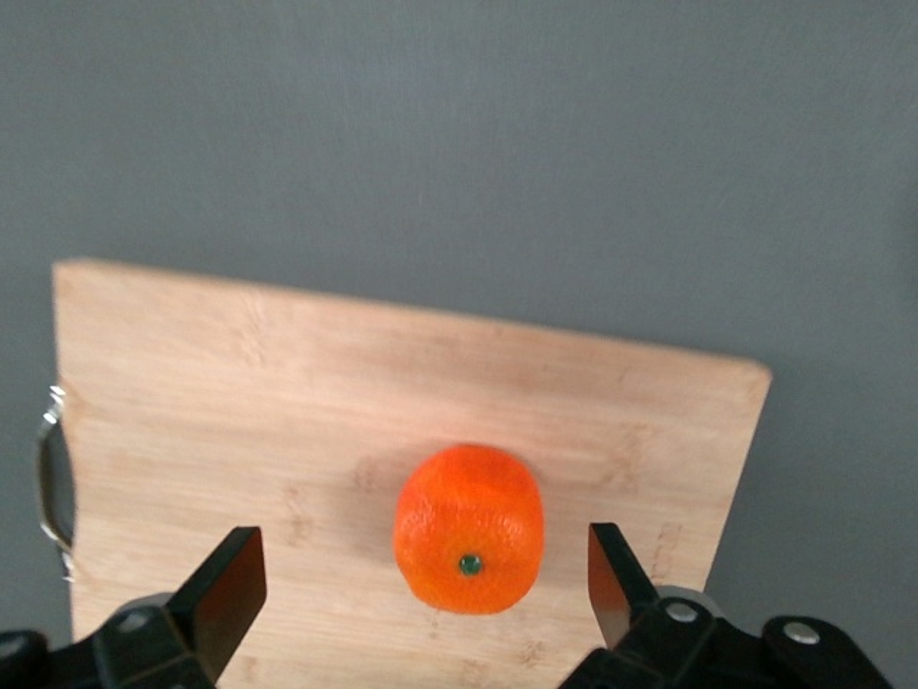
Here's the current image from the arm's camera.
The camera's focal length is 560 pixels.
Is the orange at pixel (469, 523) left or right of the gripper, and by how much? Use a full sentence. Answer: To line the gripper up with the orange at pixel (469, 523), it needs to move 1.3 centimetres to the right.
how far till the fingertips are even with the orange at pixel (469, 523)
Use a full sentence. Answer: The forward offset of the orange at pixel (469, 523) from the gripper's fingertips along the tool axis is 5.9 centimetres.
